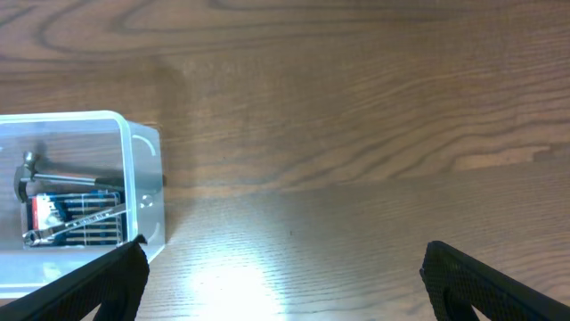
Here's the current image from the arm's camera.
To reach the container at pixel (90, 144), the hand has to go left.
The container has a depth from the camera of 39.0 cm.
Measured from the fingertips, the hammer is 44.8 cm away.
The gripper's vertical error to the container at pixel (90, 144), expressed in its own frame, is 7.2 cm down.
